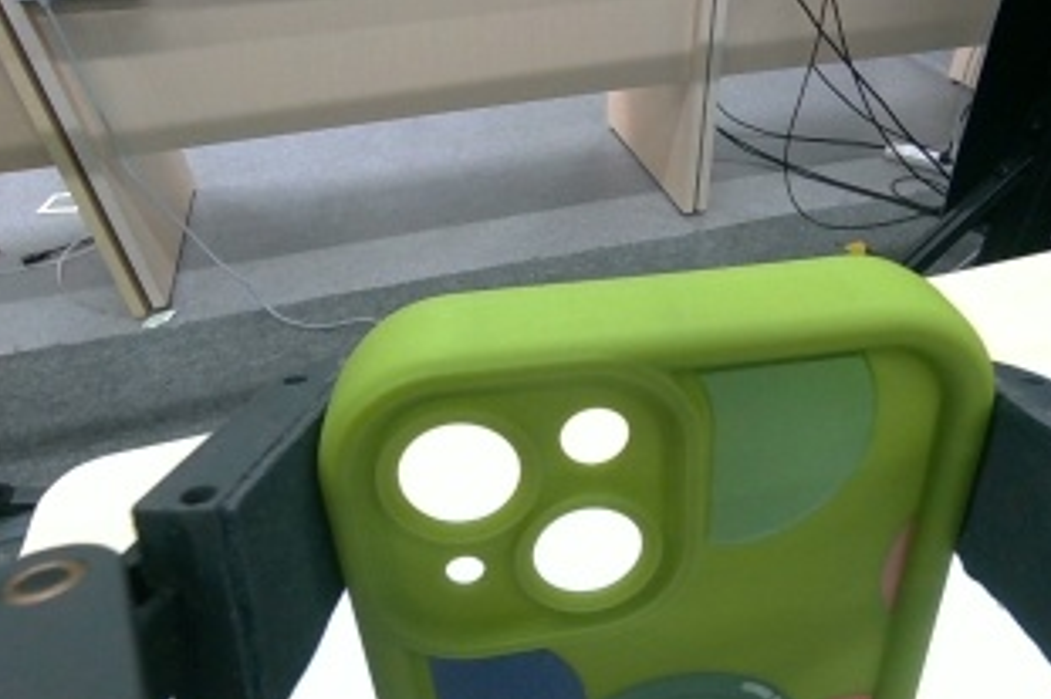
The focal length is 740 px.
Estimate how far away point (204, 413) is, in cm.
132.9
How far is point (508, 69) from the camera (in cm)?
145.0
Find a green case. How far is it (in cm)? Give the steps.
Pixel: (650, 460)
Edges: (326, 503), (964, 503)
Apparent size = 964 − 326 = 638 px
Real size ≈ 6.8 cm
Depth = focal length × real size / apparent size = 740 × 6.8 / 638 = 7.9 cm
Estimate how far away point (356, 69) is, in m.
1.38
